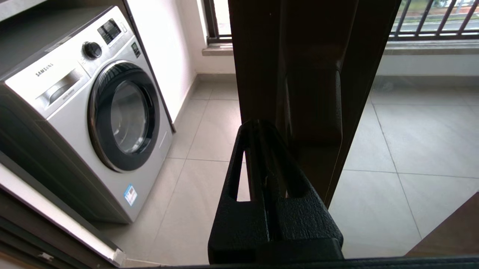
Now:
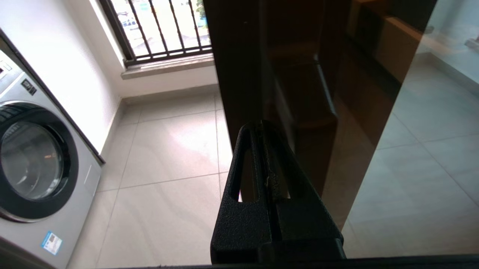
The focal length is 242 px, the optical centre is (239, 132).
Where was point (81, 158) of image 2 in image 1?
[161, 123]
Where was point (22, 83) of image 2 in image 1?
[132, 46]
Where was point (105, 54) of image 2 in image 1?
[194, 28]
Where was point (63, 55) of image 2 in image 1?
[161, 24]
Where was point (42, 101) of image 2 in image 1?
[142, 63]
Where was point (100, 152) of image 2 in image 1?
[173, 121]
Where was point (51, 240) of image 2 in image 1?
[130, 192]
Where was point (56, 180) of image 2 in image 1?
[141, 139]
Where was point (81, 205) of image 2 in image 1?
[154, 166]
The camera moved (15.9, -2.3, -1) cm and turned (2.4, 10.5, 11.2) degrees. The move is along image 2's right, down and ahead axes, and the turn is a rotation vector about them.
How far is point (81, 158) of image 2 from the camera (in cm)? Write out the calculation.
Match in image 1: (161, 123)
Lens distortion: small
With the camera's turn undone = (161, 123) rotated by (-2.4, -10.5, -11.2) degrees = (109, 154)
Parallax in x = 109 - 81 = 28 px
Pixels from centre = 109 - 239 = -130 px
Depth = (focal length * move right - pixels from centre * move ahead) / parallax = (242 * 15.9 - (-130) * (-1)) / 28 = (3847.8 - 130) / 28 = 3717.8 / 28 = 132.8 cm
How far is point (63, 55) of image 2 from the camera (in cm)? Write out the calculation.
Match in image 1: (161, 24)
Lens distortion: small
With the camera's turn undone = (161, 24) rotated by (-2.4, -10.5, -11.2) degrees = (90, 50)
Parallax in x = 90 - 63 = 27 px
Pixels from centre = 90 - 239 = -149 px
Depth = (focal length * move right - pixels from centre * move ahead) / parallax = (242 * 15.9 - (-149) * (-1)) / 27 = (3847.8 - 149) / 27 = 3698.8 / 27 = 137.0 cm
